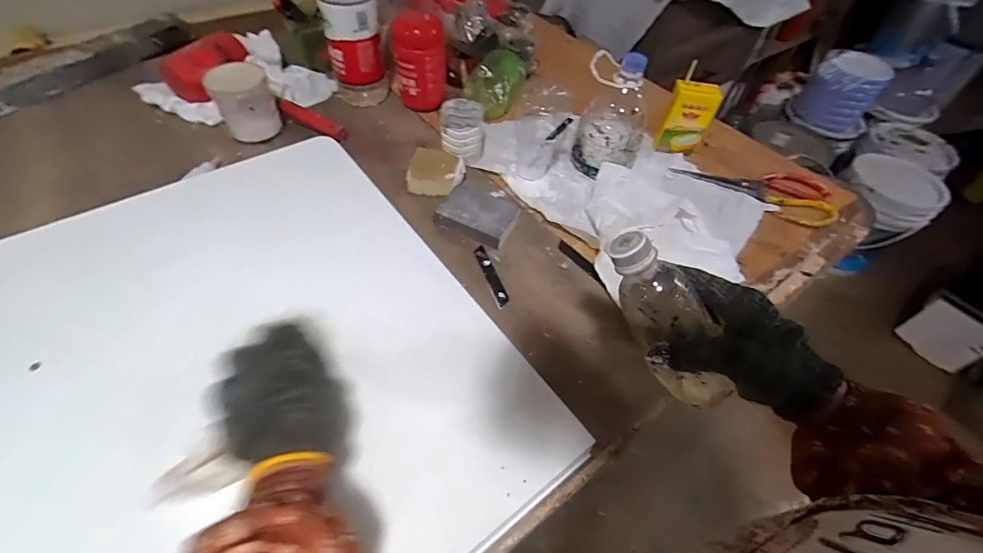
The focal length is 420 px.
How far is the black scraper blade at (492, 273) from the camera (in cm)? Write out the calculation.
Edge pixels: (478, 246), (505, 305)
Physical size ≈ 8.2 cm
Apparent size = √((505 - 478)² + (305 - 246)²) = 65 px
Depth = focal length · physical size / apparent size = 420 · 8.2 / 65 = 53.0 cm
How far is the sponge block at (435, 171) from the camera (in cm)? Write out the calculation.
Edge pixels: (406, 171), (465, 171)
Physical size ≈ 8.5 cm
Apparent size = 465 - 406 = 59 px
Depth = focal length · physical size / apparent size = 420 · 8.5 / 59 = 60.5 cm
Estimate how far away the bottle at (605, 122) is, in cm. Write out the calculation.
Edge pixels: (629, 52), (594, 177)
Physical size ≈ 19.1 cm
Apparent size = √((629 - 594)² + (177 - 52)²) = 130 px
Depth = focal length · physical size / apparent size = 420 · 19.1 / 130 = 61.7 cm
